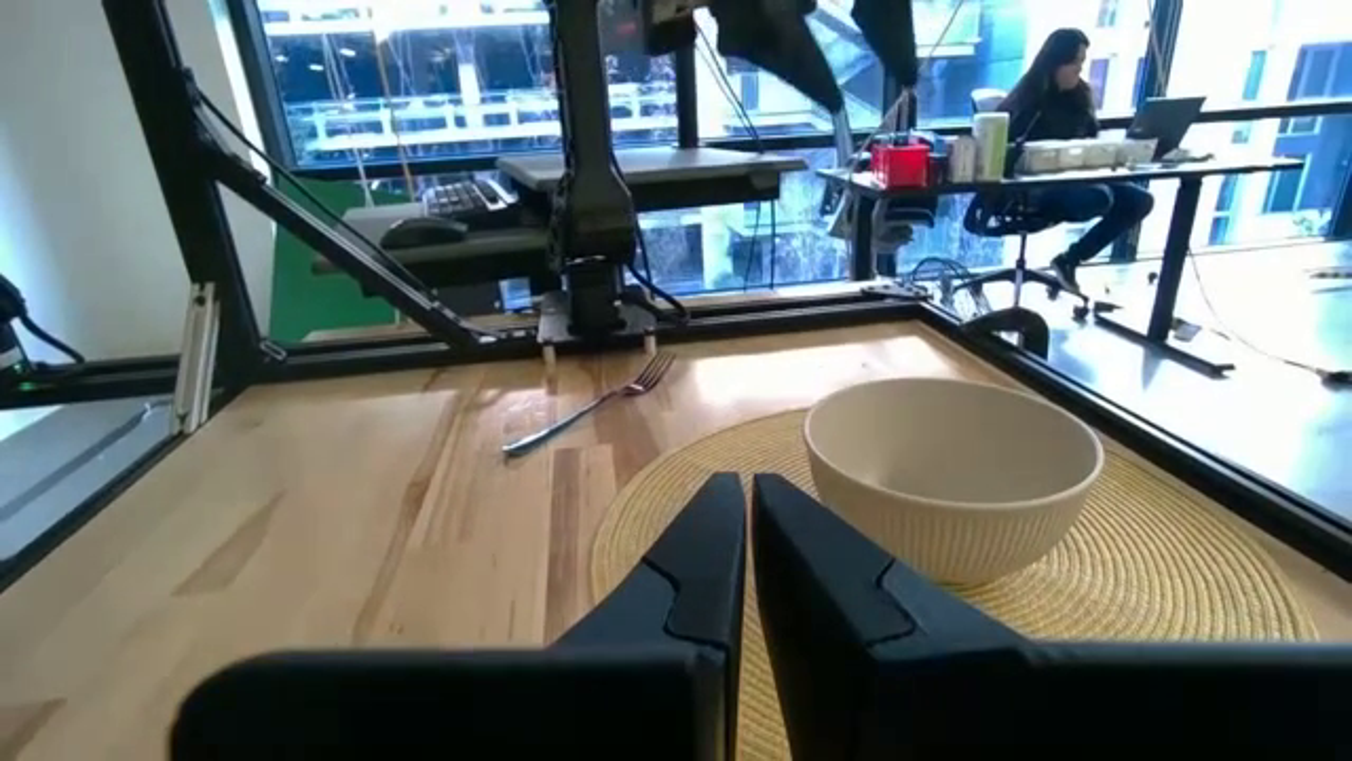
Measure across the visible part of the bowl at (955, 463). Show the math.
Physical size ≈ 14.3 cm
Edges: (818, 404), (1067, 529)
Apparent size = √((1067 - 818)² + (529 - 404)²) = 279 px
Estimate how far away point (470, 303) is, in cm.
101.8
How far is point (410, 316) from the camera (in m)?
0.706
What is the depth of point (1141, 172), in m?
2.469
